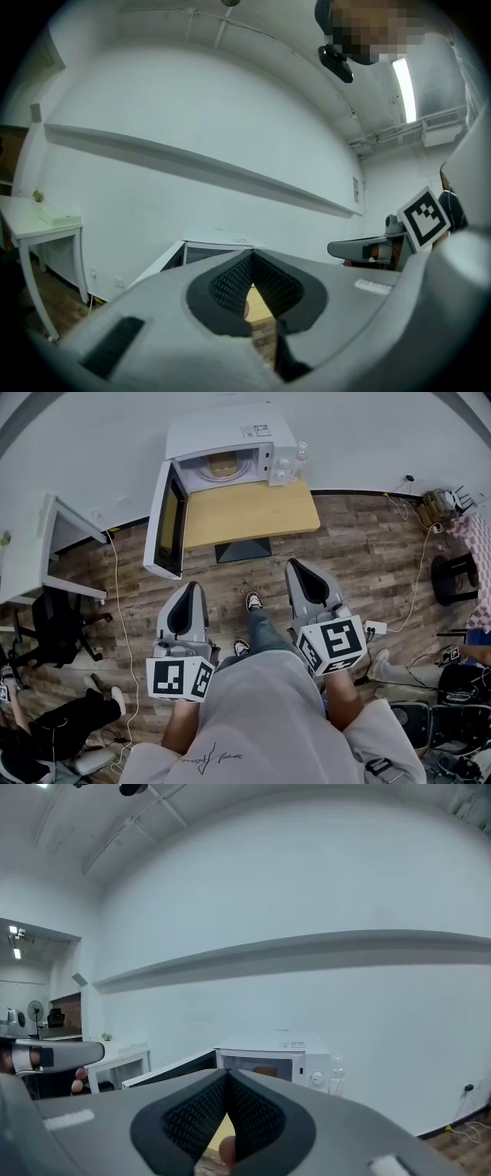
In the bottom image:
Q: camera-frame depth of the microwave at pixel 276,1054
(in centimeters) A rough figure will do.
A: 51 cm
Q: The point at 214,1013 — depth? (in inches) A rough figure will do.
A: 41 in
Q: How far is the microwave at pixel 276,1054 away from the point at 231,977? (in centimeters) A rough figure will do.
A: 65 cm
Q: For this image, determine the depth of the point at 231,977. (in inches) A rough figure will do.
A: 41 in
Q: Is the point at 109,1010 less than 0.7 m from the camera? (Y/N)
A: N
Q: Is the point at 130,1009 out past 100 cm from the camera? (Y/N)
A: Y
